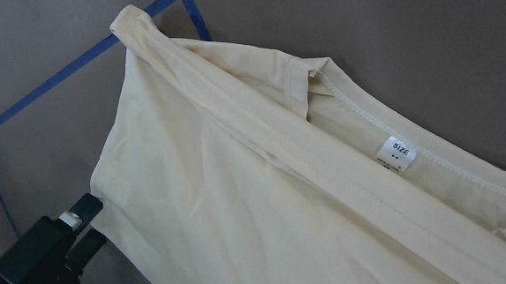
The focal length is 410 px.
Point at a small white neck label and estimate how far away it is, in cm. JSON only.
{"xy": [396, 154], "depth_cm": 27.3}
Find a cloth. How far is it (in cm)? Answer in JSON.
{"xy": [243, 185], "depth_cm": 32.9}
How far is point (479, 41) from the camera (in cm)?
23.9
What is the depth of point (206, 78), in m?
0.32
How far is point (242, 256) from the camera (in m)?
0.34
